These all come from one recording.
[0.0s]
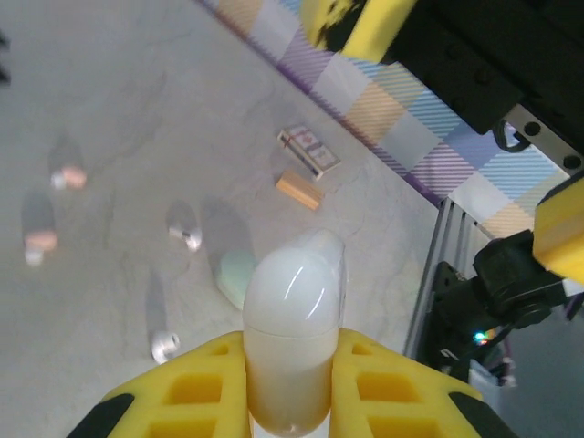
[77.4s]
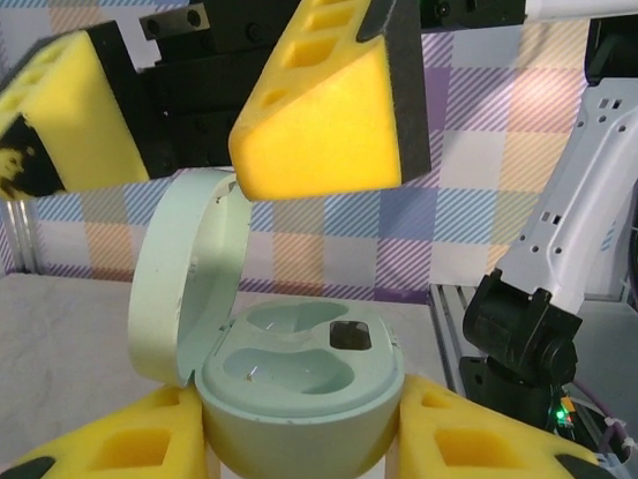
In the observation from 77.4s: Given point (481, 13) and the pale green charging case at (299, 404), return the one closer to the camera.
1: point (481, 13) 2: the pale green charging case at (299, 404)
2

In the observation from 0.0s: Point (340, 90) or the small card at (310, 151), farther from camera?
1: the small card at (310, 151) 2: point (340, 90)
2

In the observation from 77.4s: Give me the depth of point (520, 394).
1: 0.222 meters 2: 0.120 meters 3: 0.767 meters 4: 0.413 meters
4

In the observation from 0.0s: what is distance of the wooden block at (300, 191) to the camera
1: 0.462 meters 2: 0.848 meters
1

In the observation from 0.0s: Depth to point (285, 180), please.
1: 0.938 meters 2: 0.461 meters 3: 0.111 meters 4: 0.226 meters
2

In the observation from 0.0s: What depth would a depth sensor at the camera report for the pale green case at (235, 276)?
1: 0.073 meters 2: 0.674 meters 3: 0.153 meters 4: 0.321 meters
4

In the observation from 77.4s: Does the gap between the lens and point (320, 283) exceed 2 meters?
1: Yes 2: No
2

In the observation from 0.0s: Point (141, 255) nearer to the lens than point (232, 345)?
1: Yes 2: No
2

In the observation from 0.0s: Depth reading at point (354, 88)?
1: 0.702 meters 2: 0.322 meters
1

